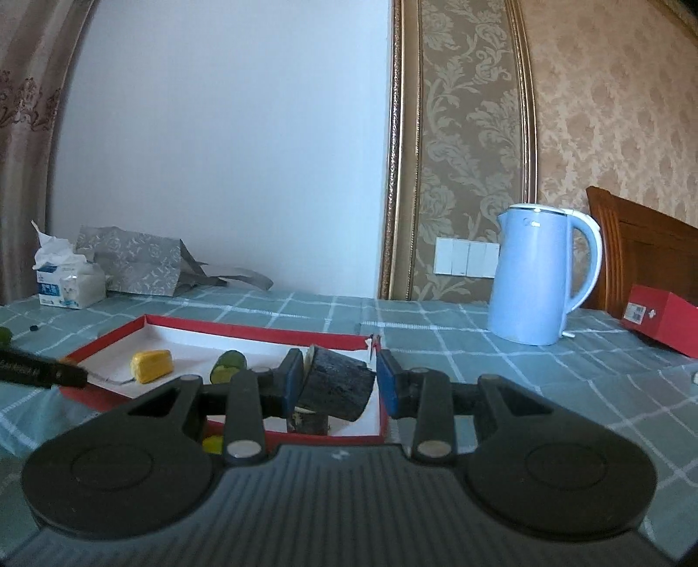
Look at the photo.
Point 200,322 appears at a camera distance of 15.4 inches.
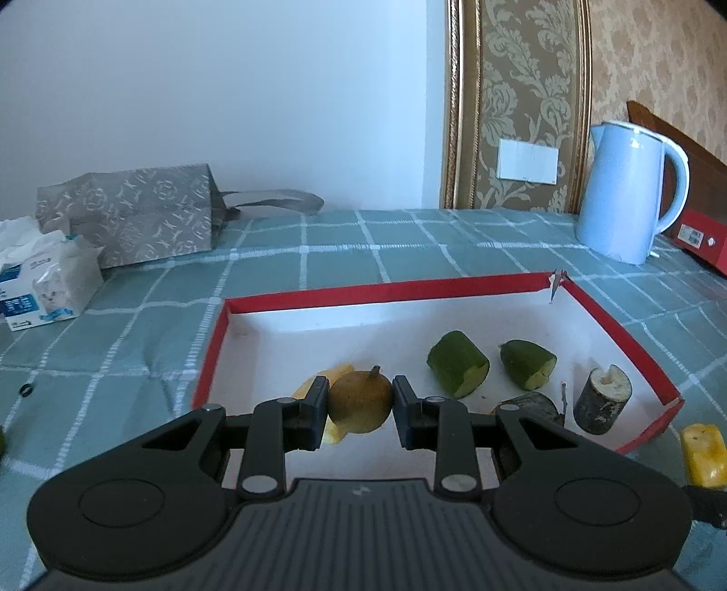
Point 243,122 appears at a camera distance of 23.4 inches.
